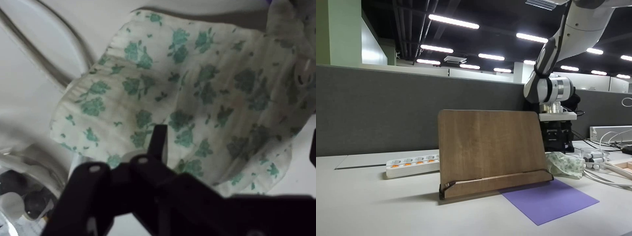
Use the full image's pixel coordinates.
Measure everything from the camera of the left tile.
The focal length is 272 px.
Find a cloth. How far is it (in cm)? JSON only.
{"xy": [203, 90], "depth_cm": 17.2}
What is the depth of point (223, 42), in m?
0.177
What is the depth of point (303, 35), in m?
0.193
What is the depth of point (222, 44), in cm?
17.6
